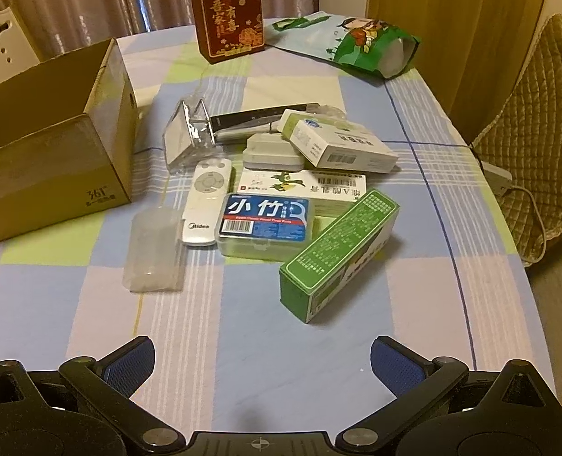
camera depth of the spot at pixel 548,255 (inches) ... 28.0
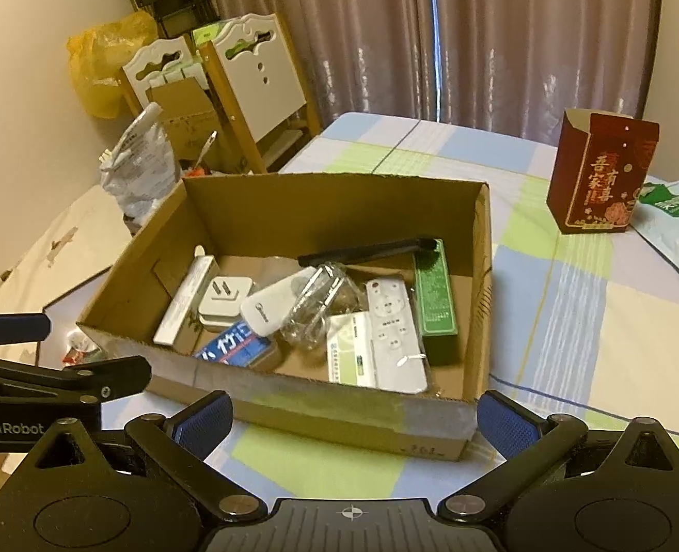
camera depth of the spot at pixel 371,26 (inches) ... 51.5
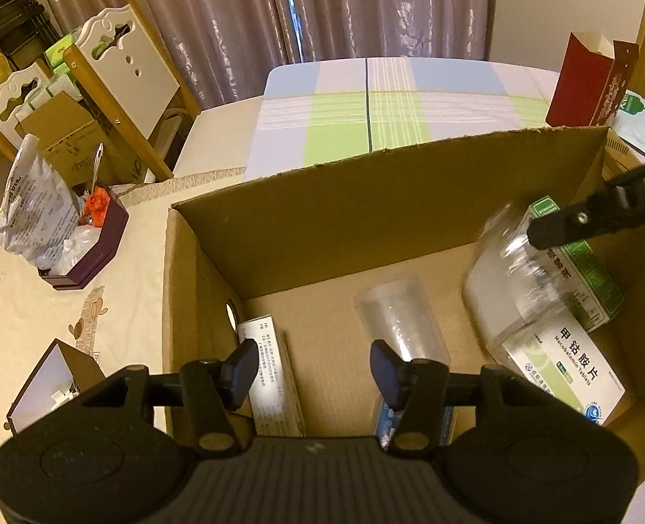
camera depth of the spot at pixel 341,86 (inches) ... 16.9
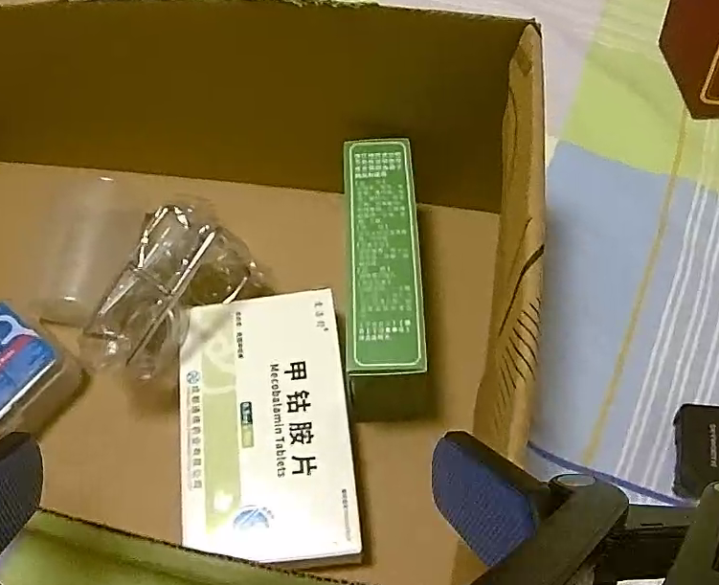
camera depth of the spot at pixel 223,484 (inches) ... 10.9
